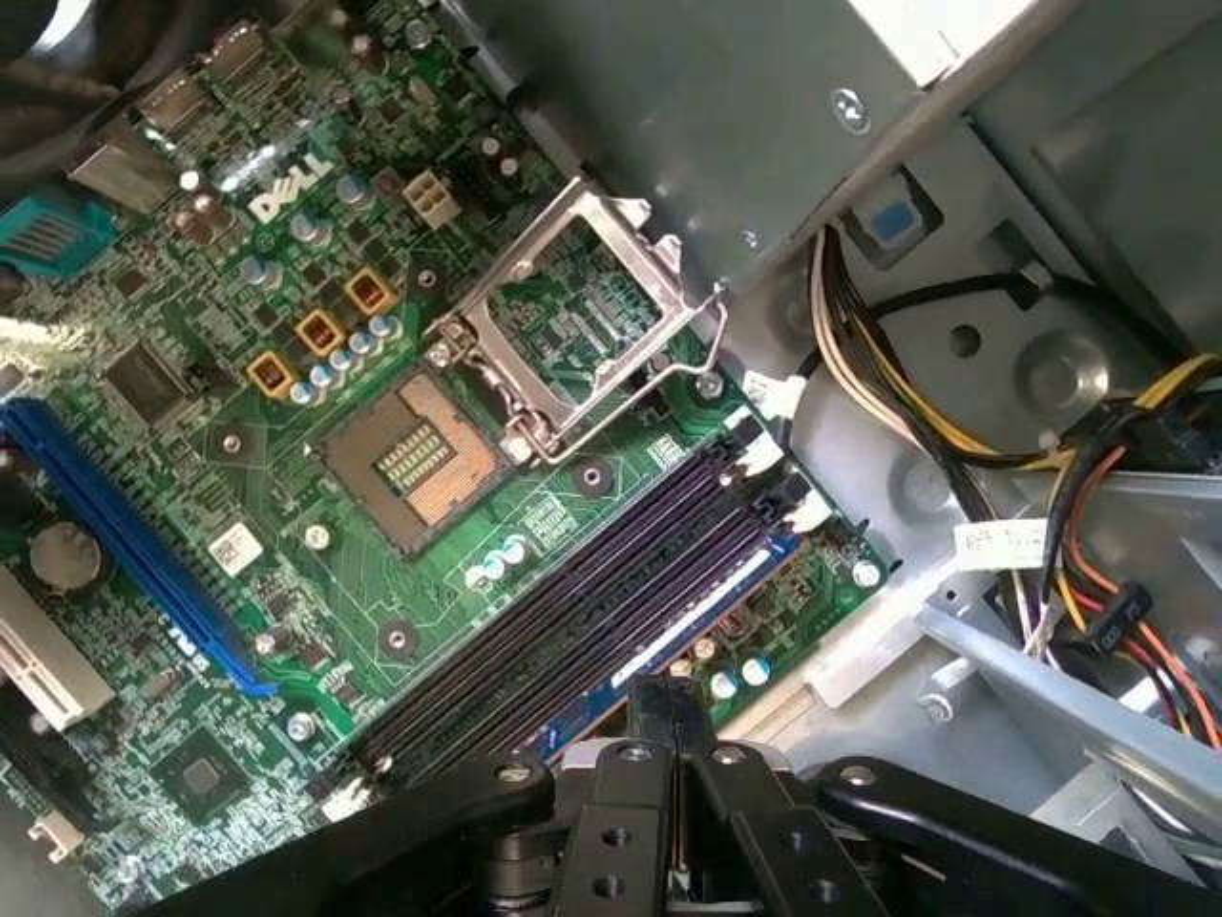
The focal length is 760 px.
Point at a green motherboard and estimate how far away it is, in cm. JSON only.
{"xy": [172, 358], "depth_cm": 21.8}
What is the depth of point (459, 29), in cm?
22.2
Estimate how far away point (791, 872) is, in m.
0.080
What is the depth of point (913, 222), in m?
0.228
